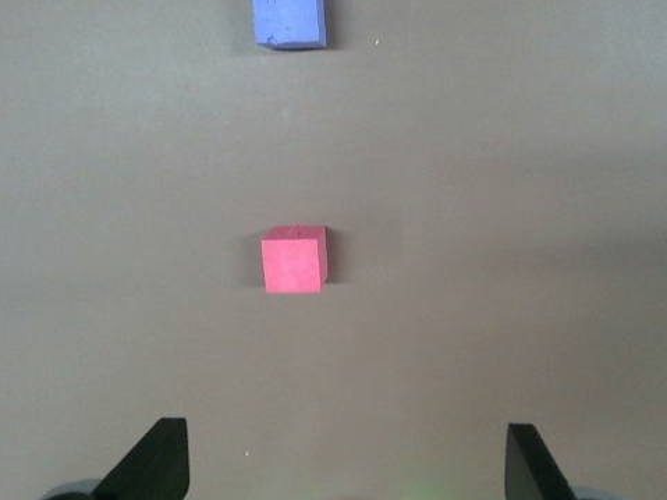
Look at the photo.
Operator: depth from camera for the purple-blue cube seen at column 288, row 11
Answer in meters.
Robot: Maybe 0.510 m.
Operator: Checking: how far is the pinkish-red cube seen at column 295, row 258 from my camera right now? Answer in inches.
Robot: Depth: 22.7 in.
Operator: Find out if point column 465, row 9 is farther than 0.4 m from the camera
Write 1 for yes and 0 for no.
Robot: 1
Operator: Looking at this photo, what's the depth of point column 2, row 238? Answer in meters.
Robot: I'd estimate 0.671 m.
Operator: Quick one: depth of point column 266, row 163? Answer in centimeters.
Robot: Somewhere near 61.2 cm.
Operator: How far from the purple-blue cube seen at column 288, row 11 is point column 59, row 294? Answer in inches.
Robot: ~17.2 in
